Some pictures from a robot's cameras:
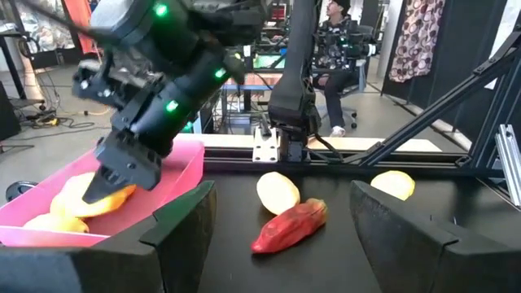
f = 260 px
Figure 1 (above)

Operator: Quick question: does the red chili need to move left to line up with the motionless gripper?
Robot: Yep
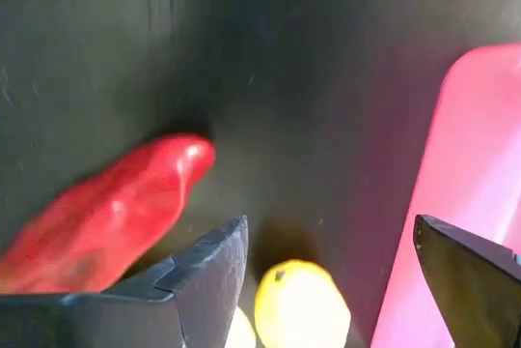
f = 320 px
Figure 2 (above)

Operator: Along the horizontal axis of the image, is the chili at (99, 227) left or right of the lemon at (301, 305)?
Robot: Left
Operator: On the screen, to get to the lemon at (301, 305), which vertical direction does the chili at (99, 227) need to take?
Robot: Down
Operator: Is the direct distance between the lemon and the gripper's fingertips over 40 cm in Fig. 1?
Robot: Nope
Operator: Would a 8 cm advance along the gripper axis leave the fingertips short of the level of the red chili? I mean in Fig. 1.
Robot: Yep
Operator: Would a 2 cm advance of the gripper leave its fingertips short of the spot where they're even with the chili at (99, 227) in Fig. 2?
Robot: Nope
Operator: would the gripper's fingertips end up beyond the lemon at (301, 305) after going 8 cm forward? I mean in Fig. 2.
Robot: Yep
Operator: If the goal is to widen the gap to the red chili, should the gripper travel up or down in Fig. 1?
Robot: Up
